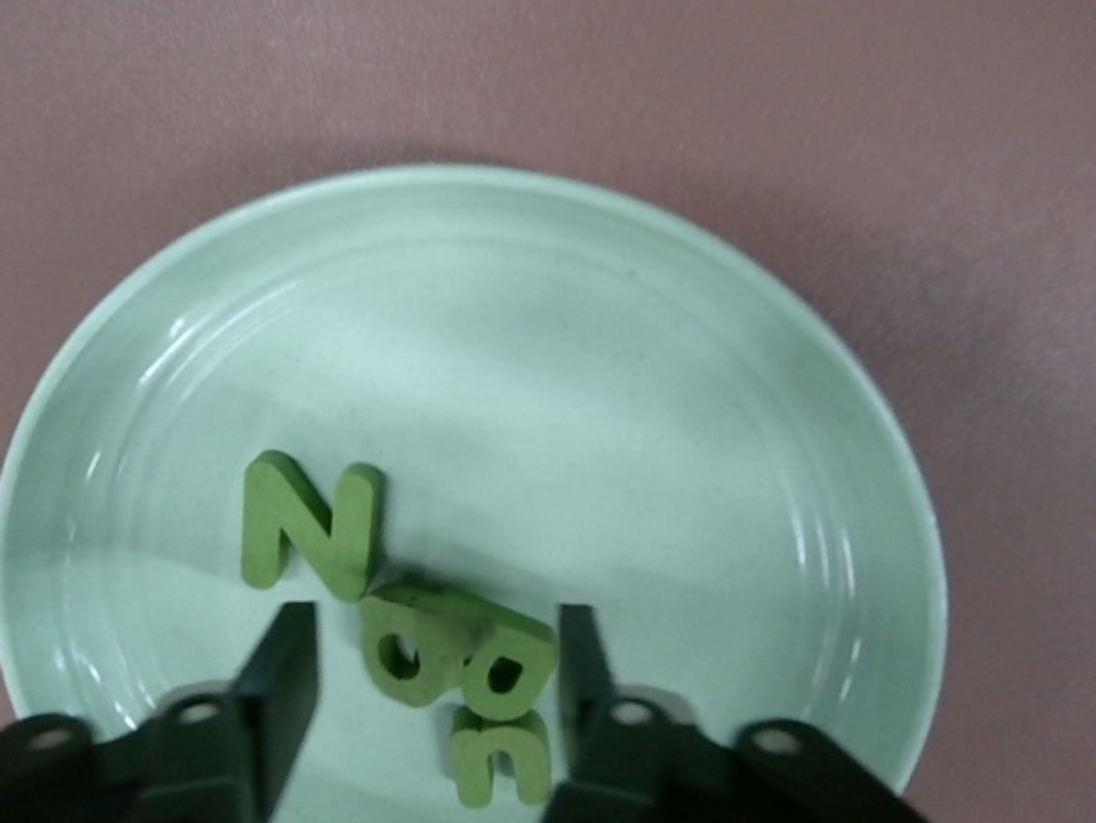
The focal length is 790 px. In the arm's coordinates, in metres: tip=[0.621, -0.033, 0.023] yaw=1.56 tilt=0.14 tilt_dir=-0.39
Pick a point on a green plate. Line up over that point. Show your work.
Green plate: at (641, 389)
Going straight down, the gripper lands at: (442, 631)
Gap right in the image ≈ 0.044 m
Gap up in the image ≈ 0.055 m
Image right, in the arm's axes = (cos(yaw), sin(yaw)) = (cos(1.56), sin(1.56)) = (0.011, 1.000)
Image up, in the arm's axes = (-sin(yaw), cos(yaw)) = (-1.000, 0.011)
Move = gap right · image right + gap up · image up = 0.044 · (0.011, 1.000) + 0.055 · (-1.000, 0.011) = (-0.055, 0.045) m
New position = tip + move = (0.621, -0.033) + (-0.055, 0.045) = (0.566, 0.012) m
Length of the move = √((-0.055)² + 0.045²) = 0.071 m
Already lined up (within 0.02 m)? 0.071 ≥ 0.02, so no
